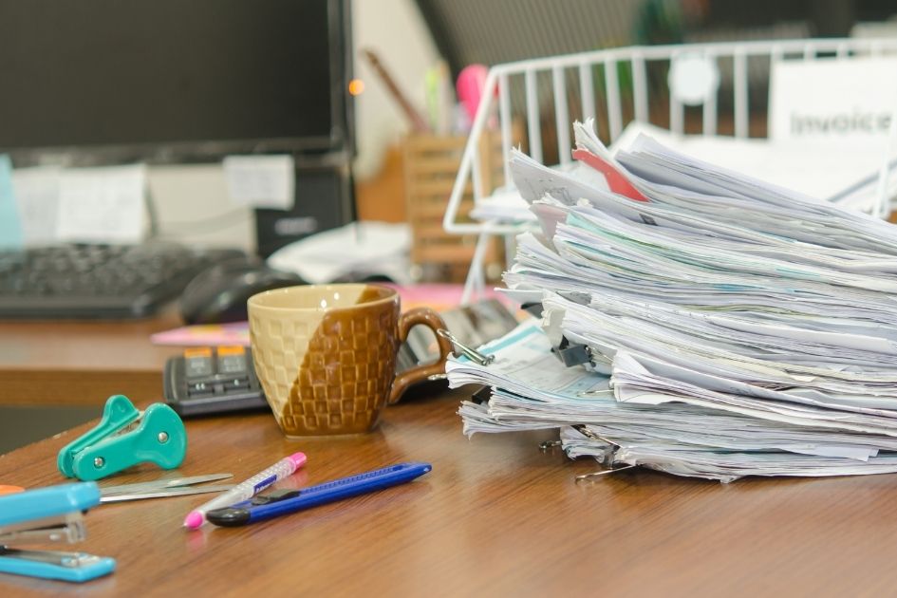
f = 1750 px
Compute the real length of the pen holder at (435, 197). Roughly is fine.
Roughly 0.1 metres

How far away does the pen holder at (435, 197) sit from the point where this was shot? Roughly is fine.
Roughly 1.3 metres

